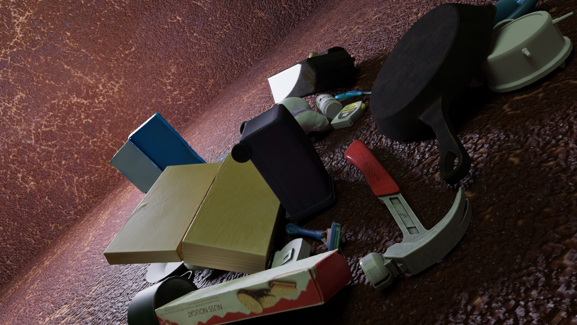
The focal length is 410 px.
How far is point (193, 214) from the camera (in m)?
0.66
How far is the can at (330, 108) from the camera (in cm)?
91.6
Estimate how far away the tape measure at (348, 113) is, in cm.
82.9
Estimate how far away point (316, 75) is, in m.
0.99
